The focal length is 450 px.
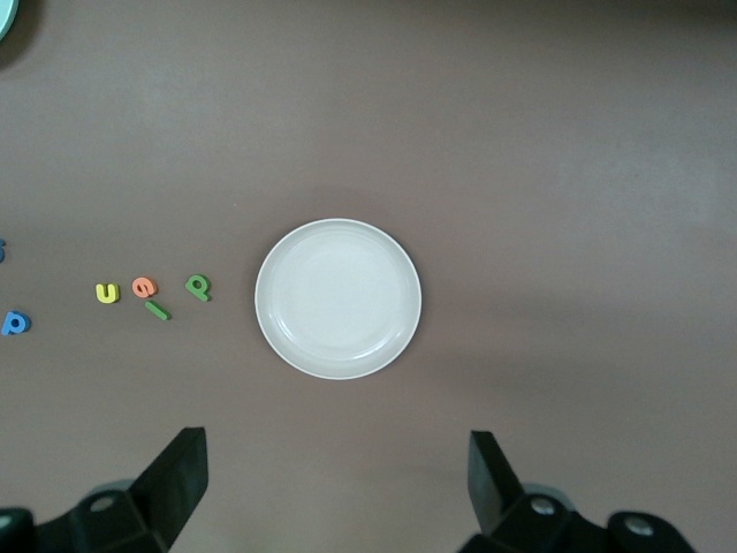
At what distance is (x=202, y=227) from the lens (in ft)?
1.767

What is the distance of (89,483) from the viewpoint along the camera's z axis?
61.0 centimetres

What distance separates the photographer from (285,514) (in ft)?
2.024

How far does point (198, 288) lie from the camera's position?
21.79 inches

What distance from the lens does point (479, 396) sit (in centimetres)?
57.9

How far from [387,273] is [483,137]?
0.636 ft

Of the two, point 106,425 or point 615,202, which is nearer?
point 615,202

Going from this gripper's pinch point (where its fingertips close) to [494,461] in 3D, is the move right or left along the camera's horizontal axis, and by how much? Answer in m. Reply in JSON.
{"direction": "right", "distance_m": 0.045}

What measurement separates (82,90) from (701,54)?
0.707 m

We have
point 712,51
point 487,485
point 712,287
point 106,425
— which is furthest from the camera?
point 106,425

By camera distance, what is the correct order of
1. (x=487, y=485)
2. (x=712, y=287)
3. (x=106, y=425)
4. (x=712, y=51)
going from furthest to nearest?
(x=106, y=425) → (x=712, y=287) → (x=712, y=51) → (x=487, y=485)

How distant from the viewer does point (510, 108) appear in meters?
0.510

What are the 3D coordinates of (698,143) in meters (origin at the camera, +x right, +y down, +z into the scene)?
(0.383, -0.158, 0.516)

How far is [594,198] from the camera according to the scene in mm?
529

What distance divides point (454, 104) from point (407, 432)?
1.362 feet

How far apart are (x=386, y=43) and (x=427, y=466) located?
53.1 centimetres

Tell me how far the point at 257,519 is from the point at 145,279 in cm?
36.3

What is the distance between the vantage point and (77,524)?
9.7 cm

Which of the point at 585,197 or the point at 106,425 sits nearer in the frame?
the point at 585,197

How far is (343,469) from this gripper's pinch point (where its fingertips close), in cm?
48.3

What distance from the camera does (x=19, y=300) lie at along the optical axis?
558 millimetres

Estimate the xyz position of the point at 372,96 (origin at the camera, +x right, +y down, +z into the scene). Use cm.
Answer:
(0.1, -20.8, 50.8)

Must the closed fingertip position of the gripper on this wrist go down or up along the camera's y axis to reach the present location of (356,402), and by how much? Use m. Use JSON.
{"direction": "down", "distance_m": 0.103}

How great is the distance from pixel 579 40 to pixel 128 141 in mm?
530

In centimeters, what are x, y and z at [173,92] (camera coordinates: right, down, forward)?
(-22.8, -21.3, 50.8)

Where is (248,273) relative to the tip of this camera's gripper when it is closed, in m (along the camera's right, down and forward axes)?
(-0.141, -0.066, 0.386)
